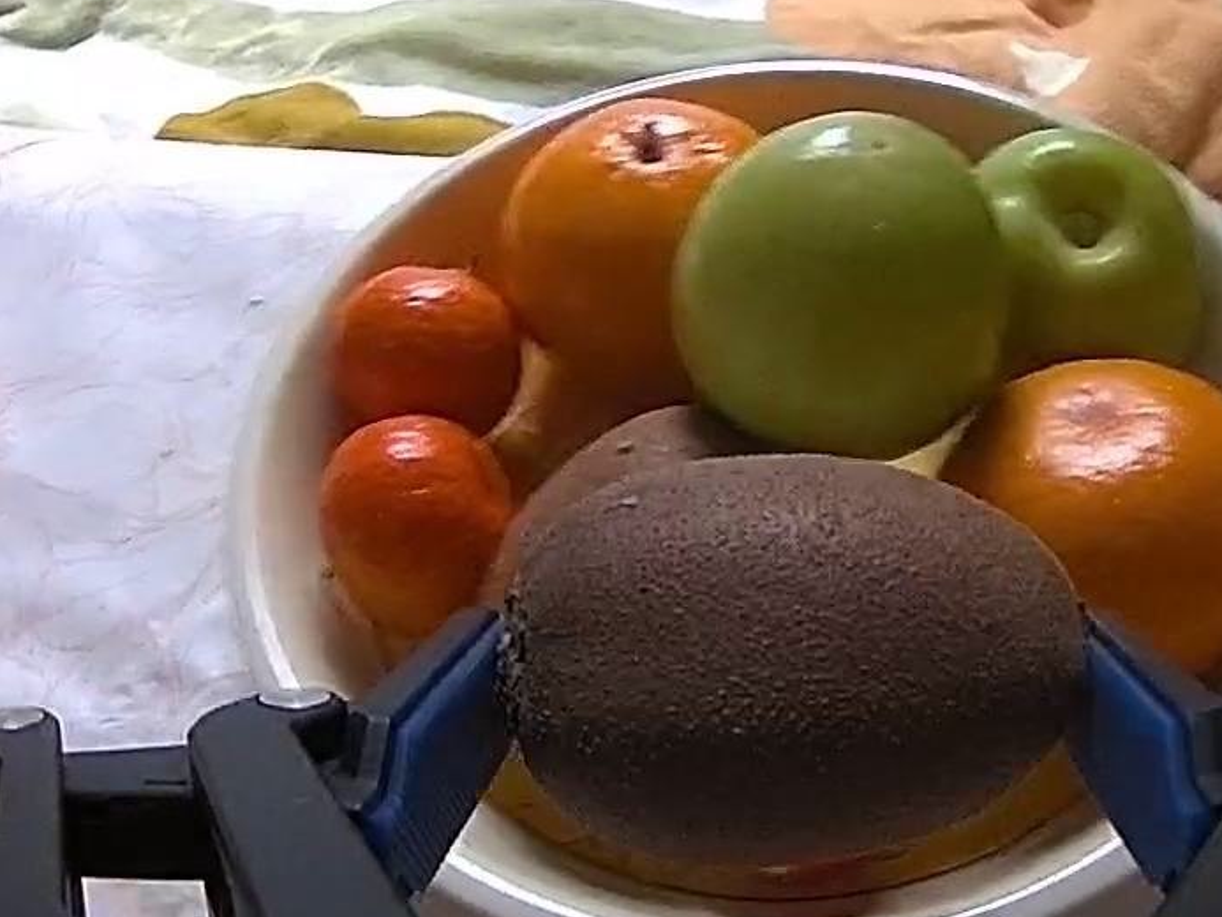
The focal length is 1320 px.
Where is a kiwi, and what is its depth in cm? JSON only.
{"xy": [753, 658], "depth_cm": 11.7}
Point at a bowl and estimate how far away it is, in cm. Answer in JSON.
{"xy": [528, 914], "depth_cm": 16.8}
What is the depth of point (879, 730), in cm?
11.6
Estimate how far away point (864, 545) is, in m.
0.123
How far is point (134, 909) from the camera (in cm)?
18.2
